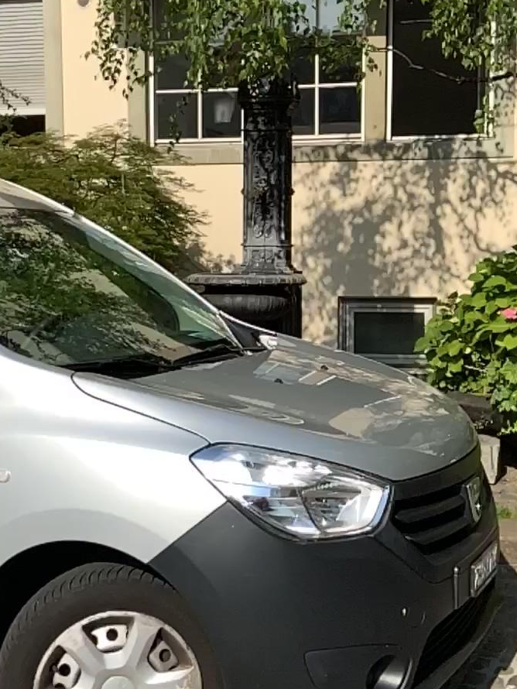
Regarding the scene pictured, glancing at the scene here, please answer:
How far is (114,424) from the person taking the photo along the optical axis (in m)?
3.13

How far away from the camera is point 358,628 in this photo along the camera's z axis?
3003 millimetres

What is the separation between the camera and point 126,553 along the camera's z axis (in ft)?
10.0

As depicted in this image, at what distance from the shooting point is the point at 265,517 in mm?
2924

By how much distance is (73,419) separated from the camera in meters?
3.18

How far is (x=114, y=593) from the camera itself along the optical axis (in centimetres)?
309
